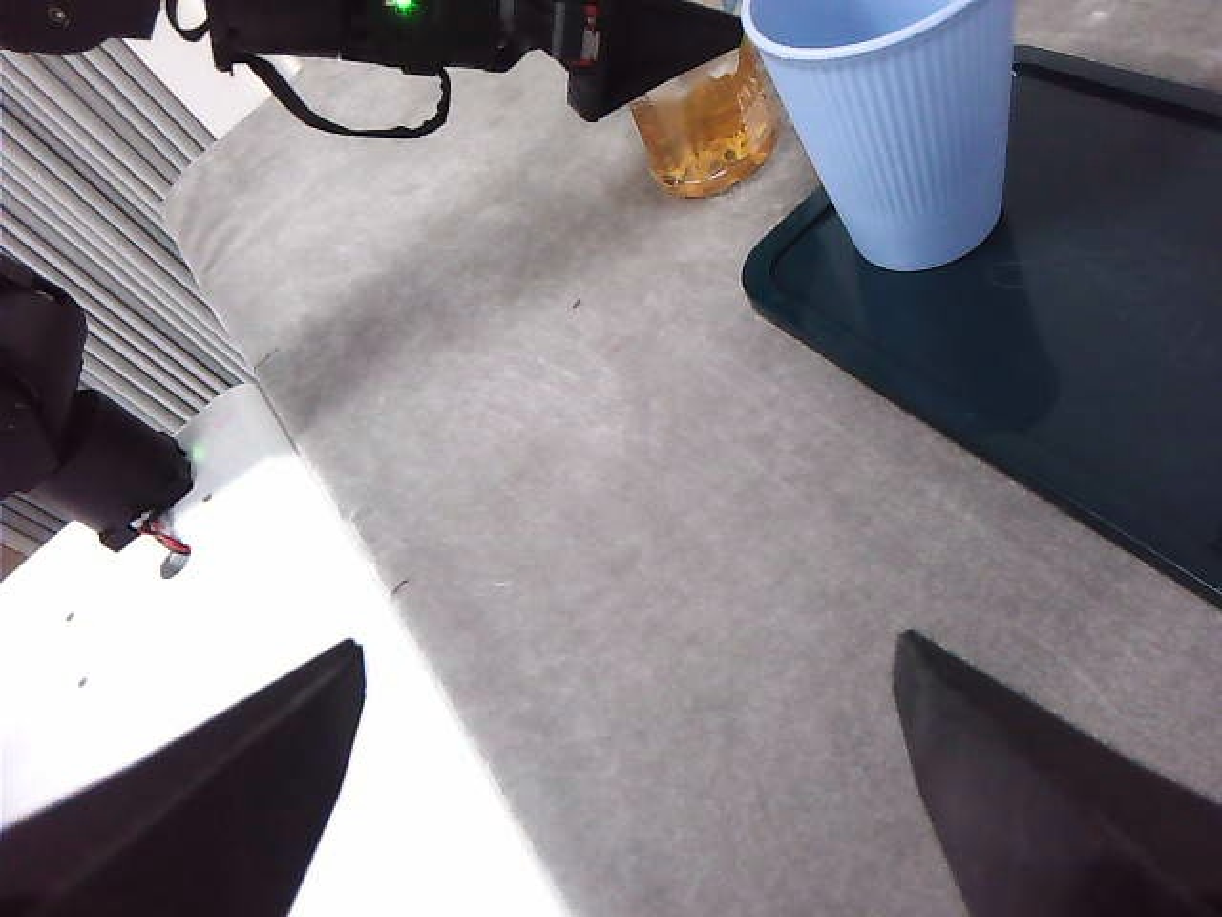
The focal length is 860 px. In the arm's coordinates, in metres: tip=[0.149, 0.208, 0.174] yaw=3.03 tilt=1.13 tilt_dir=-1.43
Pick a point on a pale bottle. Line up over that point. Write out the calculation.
Pale bottle: at (703, 130)
Going straight down, the gripper lands at: (887, 901)
Error right in the image ≈ -0.012 m
Error up in the image ≈ 0.304 m
Image right, in the arm's axes = (cos(yaw), sin(yaw)) = (cos(3.03), sin(3.03)) = (-0.994, 0.111)
Image up, in the arm's axes = (-sin(yaw), cos(yaw)) = (-0.111, -0.994)
Move = error right × image right + error up × image up = -0.012 × (-0.994, 0.111) + 0.304 × (-0.111, -0.994) = (-0.022, -0.304) m
Goal = tip + move = (0.149, 0.208) + (-0.022, -0.304) = (0.127, -0.096) m
Distance to move = √((-0.022)² + (-0.304)²) = 0.305 m
Lined up to begin with (within 0.02 m)? 0.305 ≥ 0.02, so no
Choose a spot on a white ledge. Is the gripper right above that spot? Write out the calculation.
White ledge: at (231, 631)
Going straight down, the gripper lands at: (887, 901)
Error right in the image ≈ -0.271 m
Error up in the image ≈ 0.135 m
Image right, in the arm's axes = (cos(yaw), sin(yaw)) = (cos(3.03), sin(3.03)) = (-0.994, 0.111)
Image up, in the arm's axes = (-sin(yaw), cos(yaw)) = (-0.111, -0.994)
Move = error right × image right + error up × image up = -0.271 × (-0.994, 0.111) + 0.135 × (-0.111, -0.994) = (0.254, -0.164) m
Goal = tip + move = (0.149, 0.208) + (0.254, -0.164) = (0.403, 0.044) m
Distance to move = √(0.254² + (-0.164)²) = 0.302 m
Lined up (within 0.02 m)? 0.302 ≥ 0.02, so no
